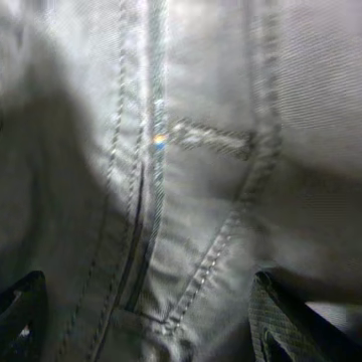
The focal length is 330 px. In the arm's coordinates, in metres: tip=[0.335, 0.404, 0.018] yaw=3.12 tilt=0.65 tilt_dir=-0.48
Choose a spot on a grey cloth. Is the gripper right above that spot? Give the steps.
Grey cloth: pixel (233, 151)
Spot straight below the gripper: (189, 269)
Error right in the picture ~ 0.013 m
Error up in the picture ~ 0.042 m
Picture right, in the arm's axes = (cos(yaw), sin(yaw)) = (cos(3.12), sin(3.12)) = (-1.000, 0.022)
Picture up, in the arm's axes = (-sin(yaw), cos(yaw)) = (-0.022, -1.000)
Move = error right * picture right + error up * picture up = 0.013 * (-1.000, 0.022) + 0.042 * (-0.022, -1.000) = (-0.014, -0.042) m
Goal = tip + move = (0.335, 0.404) + (-0.014, -0.042) = (0.321, 0.362) m
Distance to move = sqrt((-0.014)**2 + (-0.042)**2) = 0.044 m
Lined up (within 0.02 m)? 0.044 >= 0.02, so no
